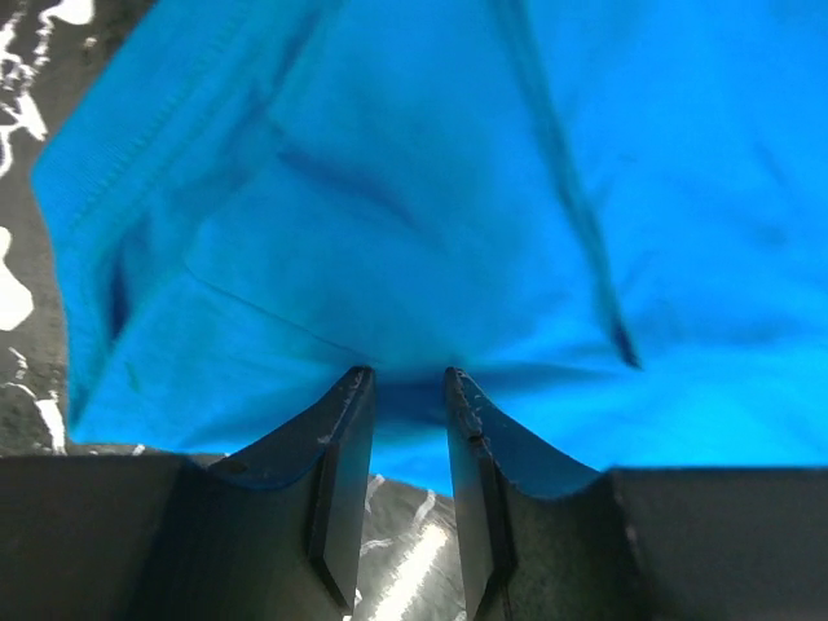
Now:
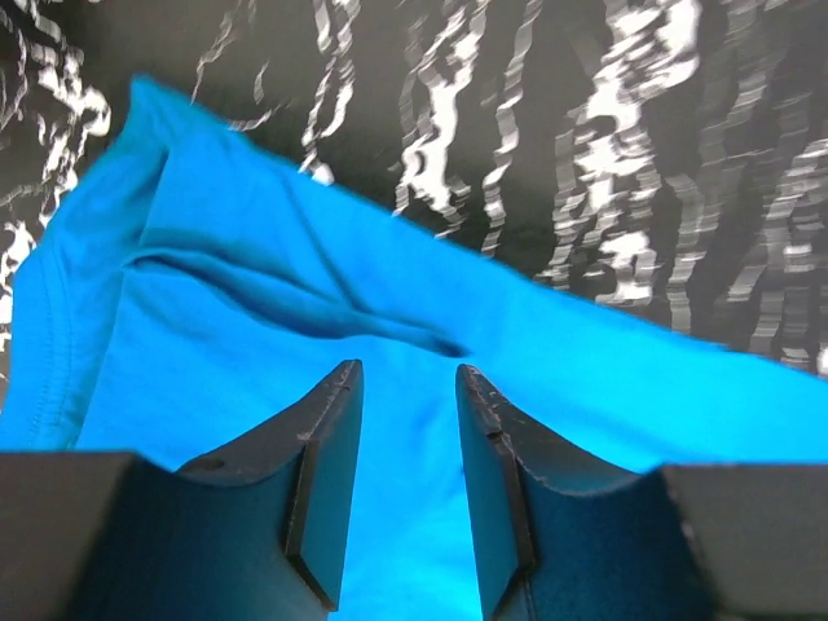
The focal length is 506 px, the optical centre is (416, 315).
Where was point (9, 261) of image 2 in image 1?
out of view
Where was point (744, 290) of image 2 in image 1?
out of view
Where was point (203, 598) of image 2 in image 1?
on the gripper
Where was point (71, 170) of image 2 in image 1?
[18, 91]
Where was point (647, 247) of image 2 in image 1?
out of view
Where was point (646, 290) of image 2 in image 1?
out of view
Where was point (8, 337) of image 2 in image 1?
out of view
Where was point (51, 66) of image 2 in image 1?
out of view
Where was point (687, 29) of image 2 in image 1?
out of view
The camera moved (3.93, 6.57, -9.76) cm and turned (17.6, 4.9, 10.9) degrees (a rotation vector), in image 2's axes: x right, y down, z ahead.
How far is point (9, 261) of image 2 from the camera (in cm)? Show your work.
In image 1: out of view, so can't triangulate
Estimated depth ≈ 21.0 cm
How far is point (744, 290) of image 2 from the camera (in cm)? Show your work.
In image 1: out of view, so can't triangulate
Estimated depth ≈ 32.5 cm
